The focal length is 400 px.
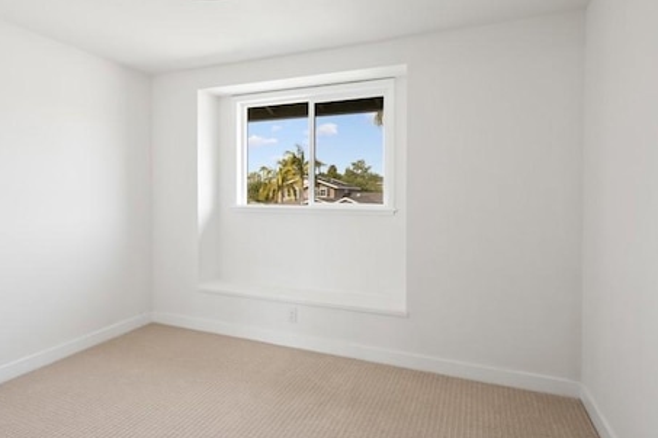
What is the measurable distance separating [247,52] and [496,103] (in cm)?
193

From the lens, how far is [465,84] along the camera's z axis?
269 cm

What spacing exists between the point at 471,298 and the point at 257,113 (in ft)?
8.46

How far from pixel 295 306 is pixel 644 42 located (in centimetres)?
273

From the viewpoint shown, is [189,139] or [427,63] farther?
[189,139]

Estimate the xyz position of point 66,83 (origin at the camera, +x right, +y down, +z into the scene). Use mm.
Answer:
(-2021, -1047, 2946)

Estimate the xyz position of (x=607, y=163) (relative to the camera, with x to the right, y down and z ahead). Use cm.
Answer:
(141, -29, 204)

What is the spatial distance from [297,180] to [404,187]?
104cm

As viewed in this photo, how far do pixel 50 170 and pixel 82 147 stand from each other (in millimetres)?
328

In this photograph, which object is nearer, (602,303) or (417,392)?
(602,303)

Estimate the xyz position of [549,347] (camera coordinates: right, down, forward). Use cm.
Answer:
(141, 81, 260)

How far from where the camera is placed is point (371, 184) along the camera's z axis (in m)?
3.49

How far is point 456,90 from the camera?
8.92 ft

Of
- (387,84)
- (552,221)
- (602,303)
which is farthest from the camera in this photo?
(387,84)

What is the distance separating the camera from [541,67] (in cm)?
251

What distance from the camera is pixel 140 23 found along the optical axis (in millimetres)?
2568

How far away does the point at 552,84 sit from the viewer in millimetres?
2494

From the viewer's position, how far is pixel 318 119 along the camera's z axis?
3644 millimetres

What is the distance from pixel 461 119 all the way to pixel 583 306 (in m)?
1.41

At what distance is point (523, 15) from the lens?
97.7 inches

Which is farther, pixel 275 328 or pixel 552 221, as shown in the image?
pixel 275 328

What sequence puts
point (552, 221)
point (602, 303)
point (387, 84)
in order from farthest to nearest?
1. point (387, 84)
2. point (552, 221)
3. point (602, 303)

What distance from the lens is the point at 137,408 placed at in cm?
236
